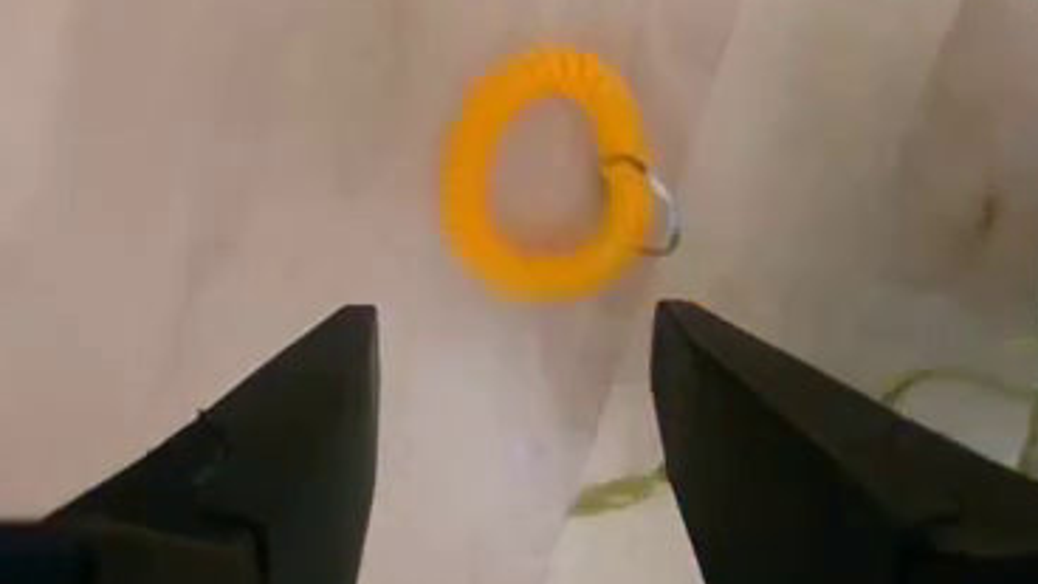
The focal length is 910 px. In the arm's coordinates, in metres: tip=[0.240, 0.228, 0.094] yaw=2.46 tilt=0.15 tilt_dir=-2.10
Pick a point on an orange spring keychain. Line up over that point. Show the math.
Orange spring keychain: at (545, 74)
Spot straight below the gripper: (478, 171)
Offset right in the image ≈ 0.014 m
Offset up in the image ≈ 0.022 m
Image right, in the arm's axes = (cos(yaw), sin(yaw)) = (cos(2.46), sin(2.46)) = (-0.777, 0.630)
Image up, in the arm's axes = (-sin(yaw), cos(yaw)) = (-0.630, -0.777)
Move = offset right · image right + offset up · image up = 0.014 · (-0.777, 0.630) + 0.022 · (-0.630, -0.777) = (-0.025, -0.008) m
Goal = tip + move = (0.240, 0.228) + (-0.025, -0.008) = (0.215, 0.220) m
Length of the move = √((-0.025)² + (-0.008)²) = 0.026 m
Lined up before moving (within 0.02 m)? 0.026 ≥ 0.02, so no
